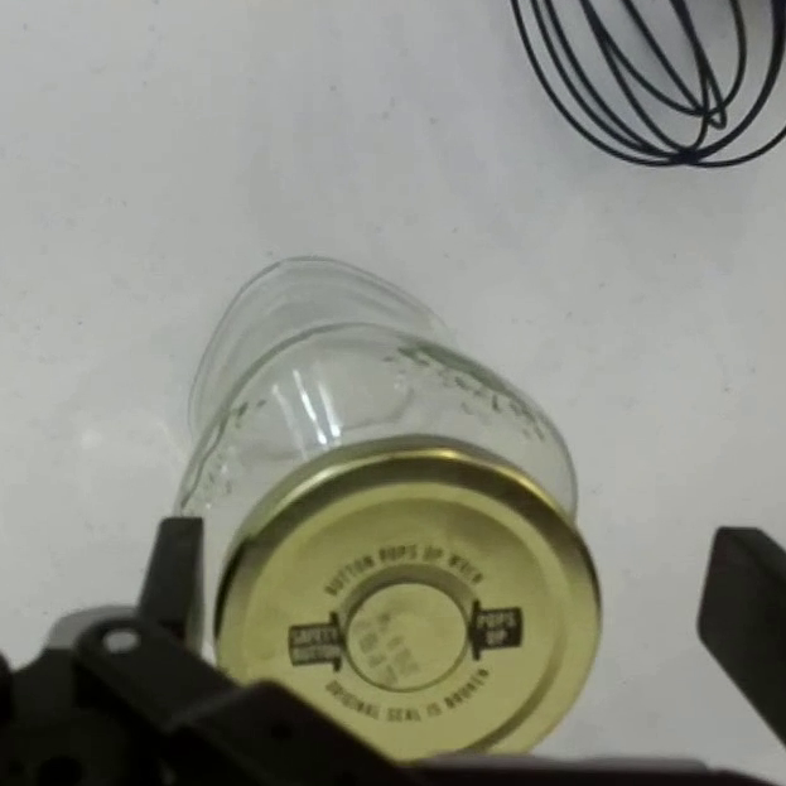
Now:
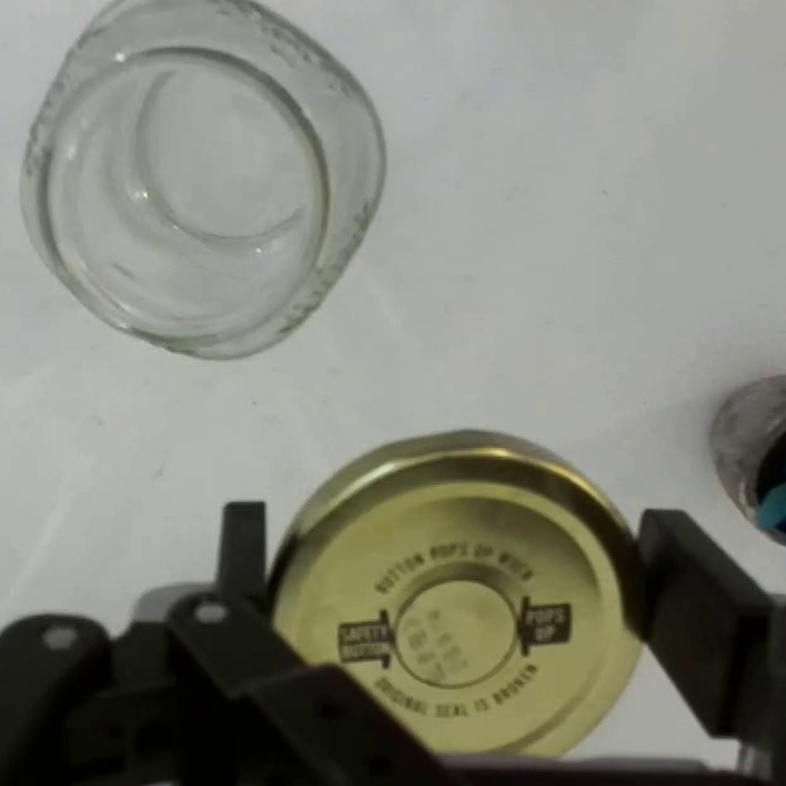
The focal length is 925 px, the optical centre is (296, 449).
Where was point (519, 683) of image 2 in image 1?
moved
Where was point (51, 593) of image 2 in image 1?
out of view
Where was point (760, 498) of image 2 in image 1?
out of view
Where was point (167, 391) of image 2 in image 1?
hidden
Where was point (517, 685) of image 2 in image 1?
moved
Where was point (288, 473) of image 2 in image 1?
hidden
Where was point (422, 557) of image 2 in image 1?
moved
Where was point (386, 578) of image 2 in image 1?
moved
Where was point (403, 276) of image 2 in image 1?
hidden
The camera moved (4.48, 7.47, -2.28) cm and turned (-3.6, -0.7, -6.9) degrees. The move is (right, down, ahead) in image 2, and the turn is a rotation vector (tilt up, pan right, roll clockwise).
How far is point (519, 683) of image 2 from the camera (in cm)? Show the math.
In image 1: it moved, so can't triangulate
Estimated depth ≈ 15.5 cm
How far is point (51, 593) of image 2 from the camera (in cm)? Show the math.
In image 1: out of view, so can't triangulate
Estimated depth ≈ 42.4 cm
